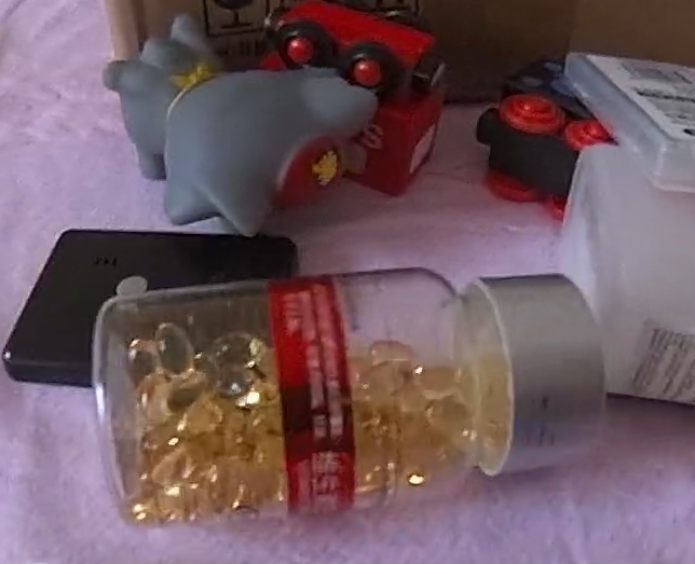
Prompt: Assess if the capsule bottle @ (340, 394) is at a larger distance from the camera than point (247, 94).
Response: nope

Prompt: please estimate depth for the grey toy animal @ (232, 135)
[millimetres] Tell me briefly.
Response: 201 mm from the camera.

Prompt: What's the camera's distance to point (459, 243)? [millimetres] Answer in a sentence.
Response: It's roughly 228 mm from the lens.

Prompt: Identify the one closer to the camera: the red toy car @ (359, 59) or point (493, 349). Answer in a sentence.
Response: That's point (493, 349).

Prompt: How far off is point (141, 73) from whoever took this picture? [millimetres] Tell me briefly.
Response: Roughly 222 mm from the viewpoint.

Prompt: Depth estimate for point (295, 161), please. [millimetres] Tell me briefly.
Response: Somewhere near 201 mm.

